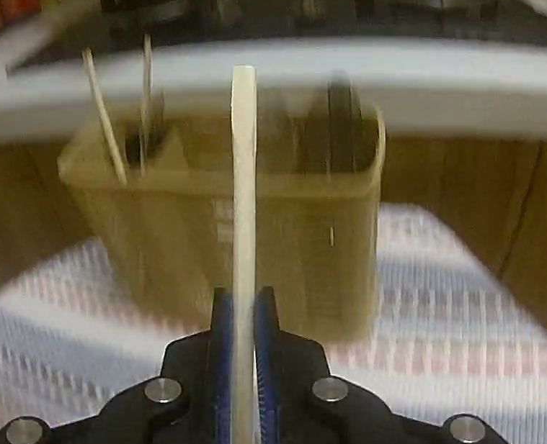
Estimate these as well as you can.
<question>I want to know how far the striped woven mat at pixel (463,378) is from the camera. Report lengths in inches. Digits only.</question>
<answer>10.4</answer>
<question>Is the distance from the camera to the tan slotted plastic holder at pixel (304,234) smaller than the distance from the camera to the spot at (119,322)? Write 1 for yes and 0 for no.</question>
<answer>1</answer>
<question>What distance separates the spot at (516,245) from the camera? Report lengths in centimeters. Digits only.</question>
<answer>48.0</answer>
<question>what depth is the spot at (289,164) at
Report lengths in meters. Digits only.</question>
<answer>0.278</answer>
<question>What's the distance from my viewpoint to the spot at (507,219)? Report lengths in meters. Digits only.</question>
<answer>0.454</answer>
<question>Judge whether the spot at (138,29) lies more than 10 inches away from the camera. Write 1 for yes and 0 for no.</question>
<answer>1</answer>
